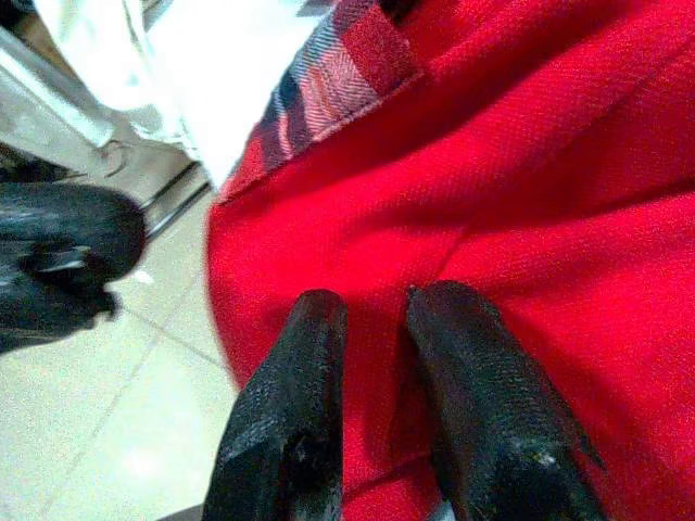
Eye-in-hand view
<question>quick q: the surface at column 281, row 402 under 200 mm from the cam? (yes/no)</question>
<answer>yes</answer>
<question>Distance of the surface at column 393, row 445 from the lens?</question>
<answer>about 96 mm</answer>
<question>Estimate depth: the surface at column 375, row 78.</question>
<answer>about 101 mm</answer>
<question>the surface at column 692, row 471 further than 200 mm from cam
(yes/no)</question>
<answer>no</answer>
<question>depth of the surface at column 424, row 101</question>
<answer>about 98 mm</answer>
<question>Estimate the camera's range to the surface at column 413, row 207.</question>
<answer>about 105 mm</answer>
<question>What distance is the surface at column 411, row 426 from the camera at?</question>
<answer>about 96 mm</answer>
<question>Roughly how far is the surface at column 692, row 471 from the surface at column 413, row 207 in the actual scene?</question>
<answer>about 73 mm</answer>
